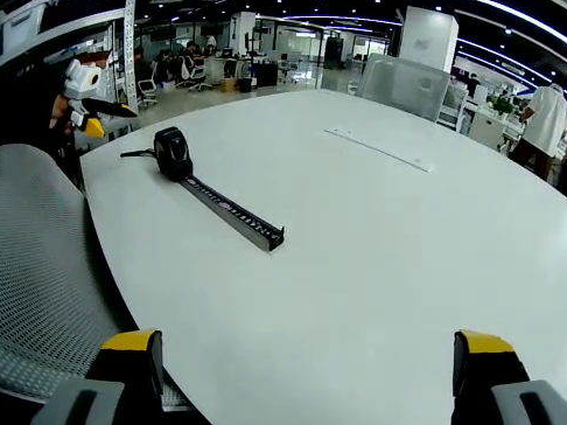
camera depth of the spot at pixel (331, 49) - 208.5 inches.
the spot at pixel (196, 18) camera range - 178.1 inches.
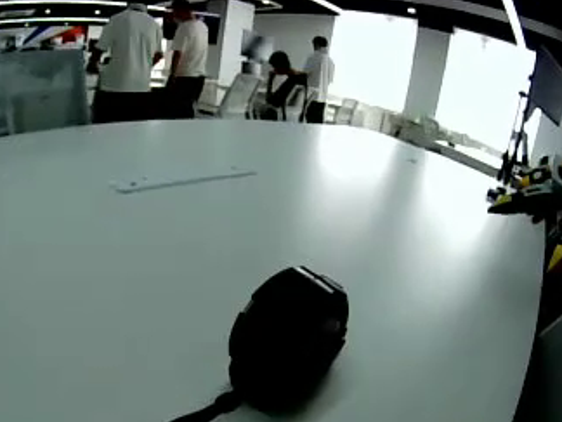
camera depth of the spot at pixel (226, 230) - 19.1 inches.
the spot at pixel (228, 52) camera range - 250.6 inches.
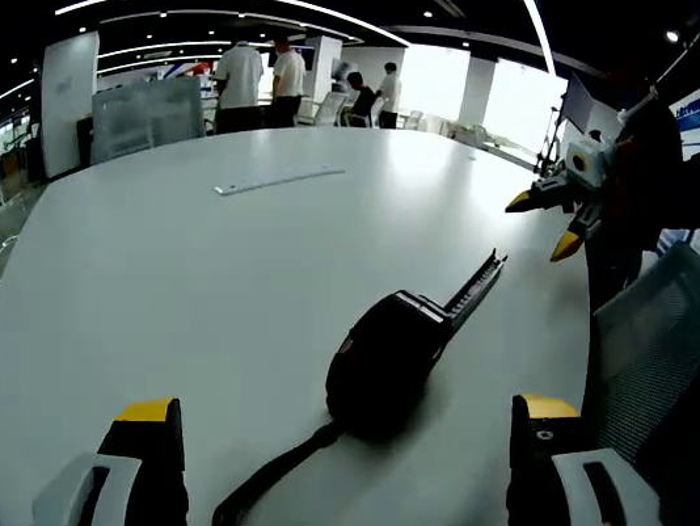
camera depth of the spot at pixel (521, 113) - 160.5 inches.
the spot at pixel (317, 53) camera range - 197.7 inches.
